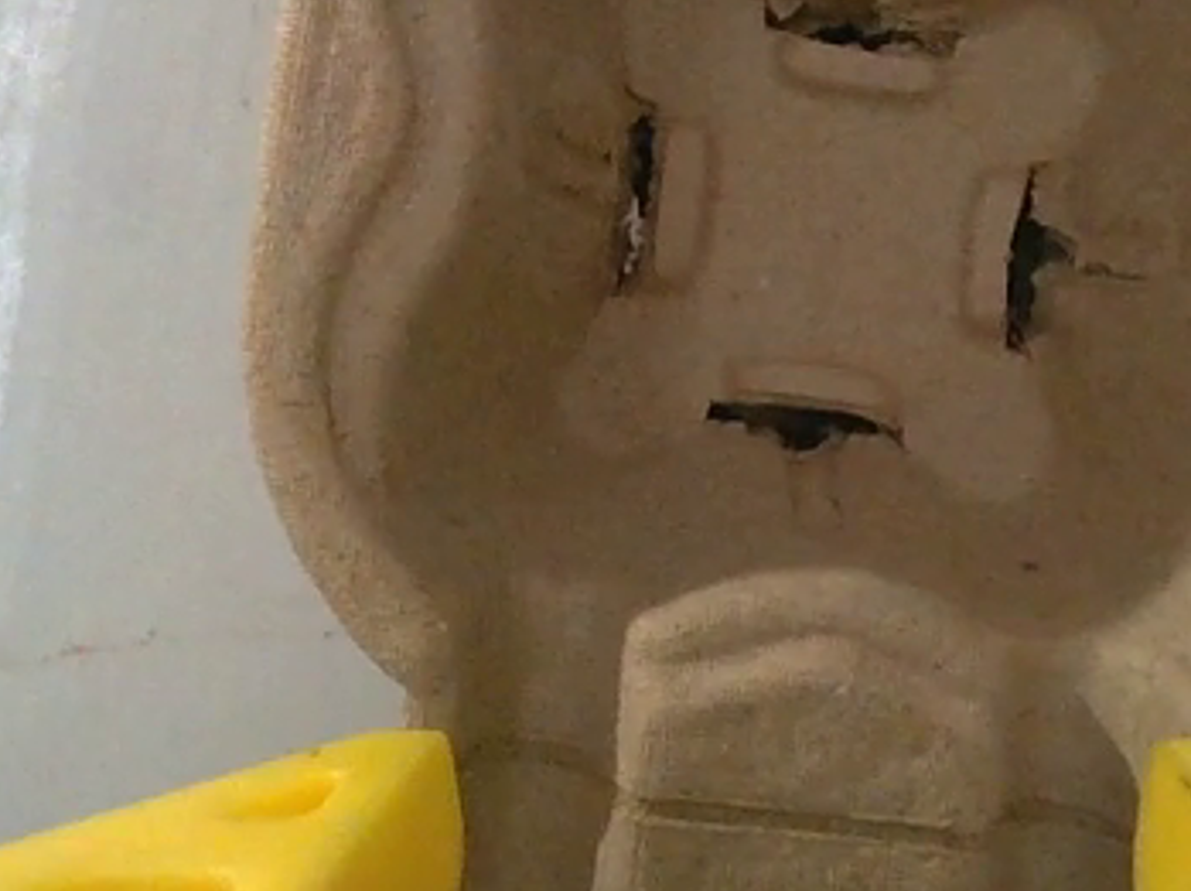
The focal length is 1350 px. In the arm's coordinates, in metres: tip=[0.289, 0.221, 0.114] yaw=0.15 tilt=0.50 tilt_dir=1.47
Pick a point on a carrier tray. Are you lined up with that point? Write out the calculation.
Carrier tray: at (858, 182)
Spot straight below the gripper: (769, 722)
Gap right in the image ≈ 0.015 m
Gap up in the image ≈ 0.050 m
Image right, in the arm's axes = (cos(yaw), sin(yaw)) = (cos(0.15), sin(0.15)) = (0.989, 0.149)
Image up, in the arm's axes = (-sin(yaw), cos(yaw)) = (-0.149, 0.989)
Move = gap right * image right + gap up * image up = 0.015 * (0.989, 0.149) + 0.050 * (-0.149, 0.989) = (0.007, 0.052) m
Goal = tip + move = (0.289, 0.221) + (0.007, 0.052) = (0.296, 0.273) m
Distance to move = sqrt(0.007^2 + 0.052^2) = 0.052 m
Lined up (within 0.02 m)? 0.052 >= 0.02, so no
